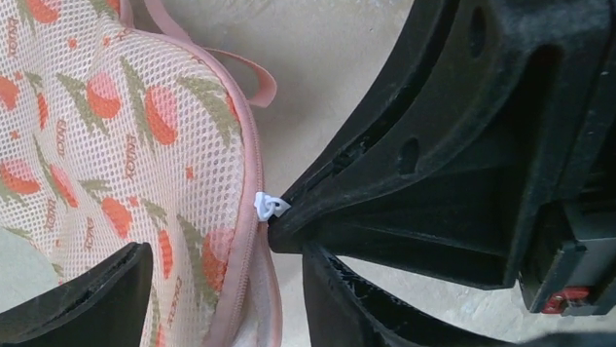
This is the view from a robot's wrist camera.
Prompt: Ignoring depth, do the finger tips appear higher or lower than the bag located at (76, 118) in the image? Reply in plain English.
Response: In the image, the finger tips appear lower than the bag located at (76, 118).

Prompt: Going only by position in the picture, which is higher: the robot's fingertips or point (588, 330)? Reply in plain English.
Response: In the picture, the robot's fingertips appear higher than point (588, 330).

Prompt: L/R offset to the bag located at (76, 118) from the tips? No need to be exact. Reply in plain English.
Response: Centering the tool tip on the bag located at (76, 118) calls for a sideways translation of 8 centimeters to the left.

